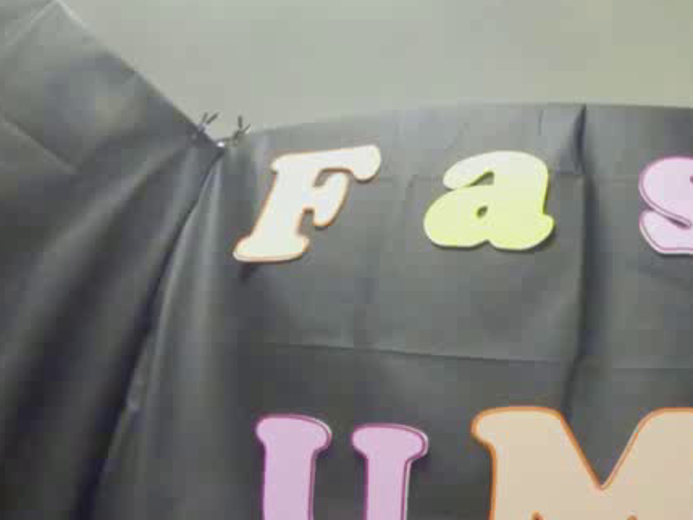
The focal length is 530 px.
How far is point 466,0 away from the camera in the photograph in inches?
78.45

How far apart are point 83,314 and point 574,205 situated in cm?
92.7

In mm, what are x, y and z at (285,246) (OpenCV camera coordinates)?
(-121, -34, 1039)

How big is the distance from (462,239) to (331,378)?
341mm

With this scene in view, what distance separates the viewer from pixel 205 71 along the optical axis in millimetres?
2609

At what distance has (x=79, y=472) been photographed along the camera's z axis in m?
0.843

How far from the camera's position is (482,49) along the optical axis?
2184 millimetres

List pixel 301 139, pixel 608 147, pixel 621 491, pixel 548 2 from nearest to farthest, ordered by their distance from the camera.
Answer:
1. pixel 621 491
2. pixel 608 147
3. pixel 301 139
4. pixel 548 2

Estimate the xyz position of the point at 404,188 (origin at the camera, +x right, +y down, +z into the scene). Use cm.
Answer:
(10.6, -16.1, 101.9)

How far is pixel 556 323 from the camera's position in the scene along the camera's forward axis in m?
0.719

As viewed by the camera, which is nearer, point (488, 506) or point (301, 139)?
point (488, 506)

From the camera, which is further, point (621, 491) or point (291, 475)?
point (291, 475)

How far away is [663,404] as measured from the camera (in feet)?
1.924

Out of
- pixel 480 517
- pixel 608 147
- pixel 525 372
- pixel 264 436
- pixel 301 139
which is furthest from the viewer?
pixel 301 139

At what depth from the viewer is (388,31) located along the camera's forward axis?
2.220 meters

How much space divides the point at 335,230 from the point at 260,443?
463 mm

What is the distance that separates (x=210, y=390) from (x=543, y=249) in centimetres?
63.5

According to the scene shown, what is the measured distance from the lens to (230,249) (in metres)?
1.098

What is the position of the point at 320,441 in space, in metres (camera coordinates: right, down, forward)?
(-0.049, 0.311, 0.766)

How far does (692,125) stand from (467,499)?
0.913 m

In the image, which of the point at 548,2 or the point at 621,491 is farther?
the point at 548,2

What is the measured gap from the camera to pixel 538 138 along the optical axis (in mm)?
986

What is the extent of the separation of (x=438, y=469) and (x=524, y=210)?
51.3 centimetres
